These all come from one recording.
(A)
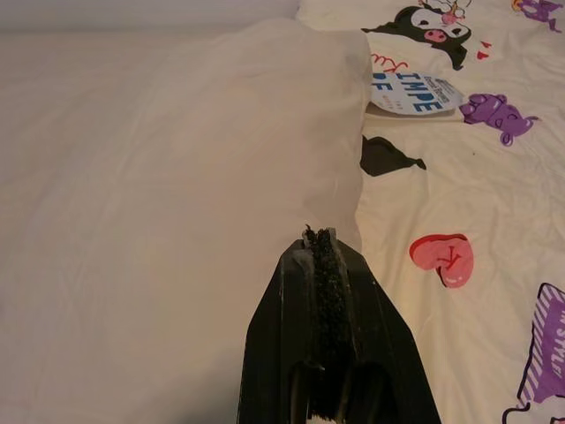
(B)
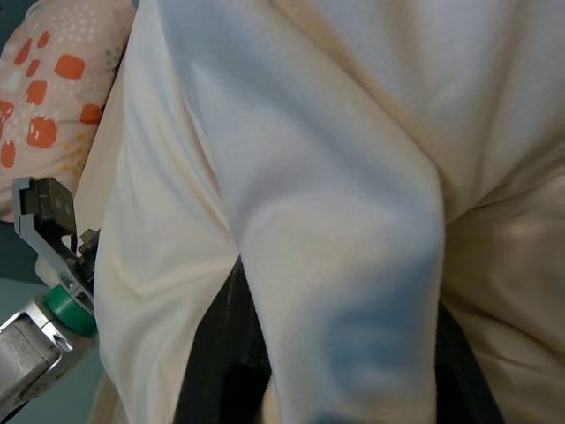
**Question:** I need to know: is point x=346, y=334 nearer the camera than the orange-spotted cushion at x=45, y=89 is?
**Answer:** yep

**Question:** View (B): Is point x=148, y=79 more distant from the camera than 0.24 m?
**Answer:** nope

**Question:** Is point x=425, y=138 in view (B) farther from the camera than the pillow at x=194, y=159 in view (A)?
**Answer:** nope

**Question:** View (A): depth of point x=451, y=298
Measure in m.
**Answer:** 0.370

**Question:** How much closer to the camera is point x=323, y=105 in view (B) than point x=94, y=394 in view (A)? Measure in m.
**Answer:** 0.161

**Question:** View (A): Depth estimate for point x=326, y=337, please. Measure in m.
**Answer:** 0.071

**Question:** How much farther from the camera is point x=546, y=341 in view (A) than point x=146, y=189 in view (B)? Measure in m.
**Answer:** 0.211

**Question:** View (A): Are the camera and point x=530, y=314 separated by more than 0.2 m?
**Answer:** yep

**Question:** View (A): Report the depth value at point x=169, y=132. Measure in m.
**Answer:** 0.337

